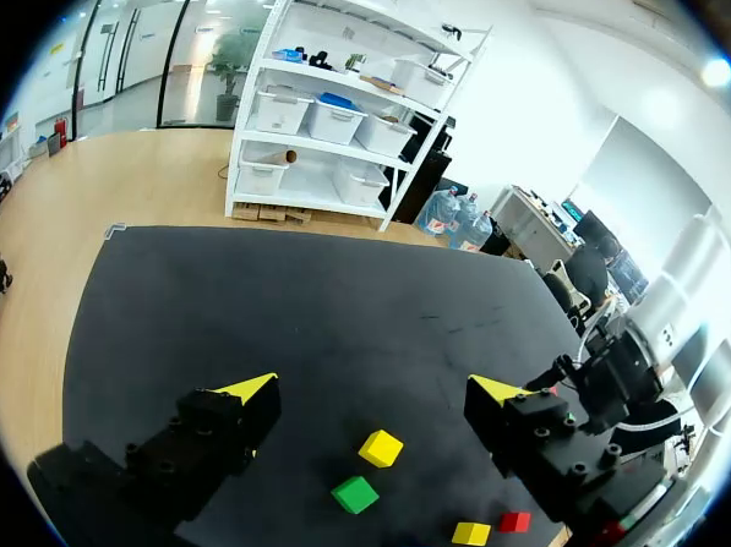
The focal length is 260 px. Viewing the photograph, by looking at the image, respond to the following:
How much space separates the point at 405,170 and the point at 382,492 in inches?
68.44

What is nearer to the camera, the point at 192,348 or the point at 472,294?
the point at 192,348

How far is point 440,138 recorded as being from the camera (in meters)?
1.733

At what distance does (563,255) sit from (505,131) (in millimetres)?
1591

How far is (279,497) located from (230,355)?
16.0 centimetres

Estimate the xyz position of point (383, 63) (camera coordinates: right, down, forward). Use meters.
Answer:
(0.113, -1.443, 1.322)

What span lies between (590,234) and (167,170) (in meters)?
3.927

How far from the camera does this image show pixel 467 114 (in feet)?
6.104

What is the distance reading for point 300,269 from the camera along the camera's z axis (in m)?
0.376

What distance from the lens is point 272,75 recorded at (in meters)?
1.207

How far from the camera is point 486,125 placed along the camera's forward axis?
77.21 inches

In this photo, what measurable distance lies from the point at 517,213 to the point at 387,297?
321.8cm

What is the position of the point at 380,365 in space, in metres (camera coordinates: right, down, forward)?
(0.019, 0.118, 0.316)

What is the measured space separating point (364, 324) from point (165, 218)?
1.589 metres

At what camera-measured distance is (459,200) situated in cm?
214.2

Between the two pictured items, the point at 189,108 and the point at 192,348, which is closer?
the point at 192,348

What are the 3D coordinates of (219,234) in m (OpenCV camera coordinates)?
(-0.230, -0.064, 0.358)

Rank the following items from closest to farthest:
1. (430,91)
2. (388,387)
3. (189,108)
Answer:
(388,387), (430,91), (189,108)

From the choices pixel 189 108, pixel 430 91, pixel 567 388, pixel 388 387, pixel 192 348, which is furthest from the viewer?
pixel 189 108

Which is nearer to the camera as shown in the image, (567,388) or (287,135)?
(567,388)

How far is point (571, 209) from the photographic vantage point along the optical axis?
7.777ft

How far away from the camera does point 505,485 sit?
231 mm

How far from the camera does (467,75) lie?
108.2 cm
